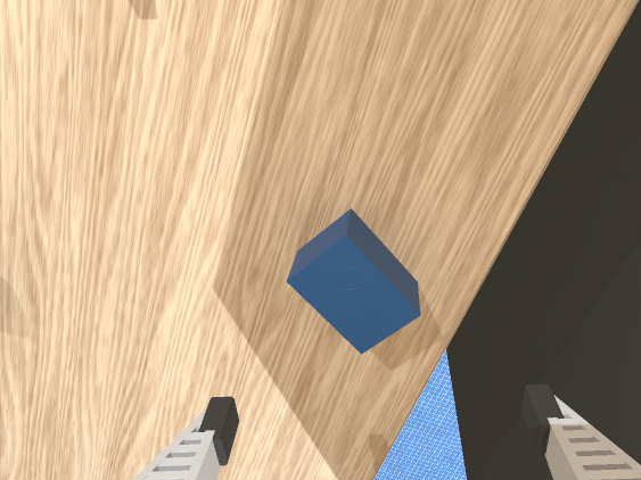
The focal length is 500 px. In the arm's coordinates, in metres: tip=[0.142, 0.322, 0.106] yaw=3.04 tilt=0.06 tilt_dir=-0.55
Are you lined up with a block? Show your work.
Block: at (355, 282)
Going straight down, the gripper lands at: (382, 296)
Gap right in the picture ≈ -0.012 m
Gap up in the picture ≈ 0.007 m
Picture right, in the arm's axes = (cos(yaw), sin(yaw)) = (cos(3.04), sin(3.04)) = (-0.995, 0.101)
Picture up, in the arm's axes = (-sin(yaw), cos(yaw)) = (-0.101, -0.995)
Move = gap right · picture right + gap up · picture up = -0.012 · (-0.995, 0.101) + 0.007 · (-0.101, -0.995) = (0.011, -0.008) m
New position = tip + move = (0.142, 0.322) + (0.011, -0.008) = (0.153, 0.314) m
Length of the move = √(0.011² + (-0.008)²) = 0.014 m
Lined up (within 0.02 m)? 0.014 < 0.02, so yes
